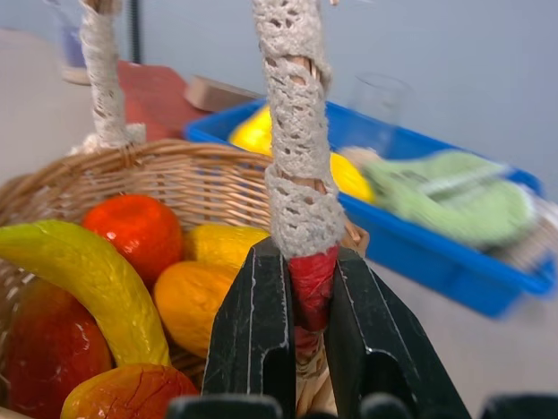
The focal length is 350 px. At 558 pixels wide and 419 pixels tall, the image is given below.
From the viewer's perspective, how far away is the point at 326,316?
0.258ft

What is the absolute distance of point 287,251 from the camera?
76mm

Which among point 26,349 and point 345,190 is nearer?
point 26,349

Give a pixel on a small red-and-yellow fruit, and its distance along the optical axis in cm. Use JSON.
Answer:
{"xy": [124, 396], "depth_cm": 12.2}

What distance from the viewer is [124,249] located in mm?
191

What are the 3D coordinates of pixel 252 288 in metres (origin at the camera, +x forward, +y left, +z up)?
(0.068, 0.005, -0.015)

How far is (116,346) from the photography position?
15.8 centimetres

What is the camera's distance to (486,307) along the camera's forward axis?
0.999 feet

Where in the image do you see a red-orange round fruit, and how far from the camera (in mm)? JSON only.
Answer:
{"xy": [141, 226], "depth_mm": 199}

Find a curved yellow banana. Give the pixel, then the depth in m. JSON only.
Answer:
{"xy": [90, 269], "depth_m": 0.151}

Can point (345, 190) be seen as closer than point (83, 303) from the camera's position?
No

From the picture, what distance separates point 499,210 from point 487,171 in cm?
5.2

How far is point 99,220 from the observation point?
0.196m

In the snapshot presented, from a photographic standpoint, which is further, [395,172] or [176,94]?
[176,94]

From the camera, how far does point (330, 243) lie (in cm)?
7.5

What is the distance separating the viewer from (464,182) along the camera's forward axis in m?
0.326

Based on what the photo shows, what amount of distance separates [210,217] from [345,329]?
215 millimetres

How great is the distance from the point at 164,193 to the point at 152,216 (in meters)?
0.056

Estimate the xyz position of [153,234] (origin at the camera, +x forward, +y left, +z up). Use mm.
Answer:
(200, 72, -14)

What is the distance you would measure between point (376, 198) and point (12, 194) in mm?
282
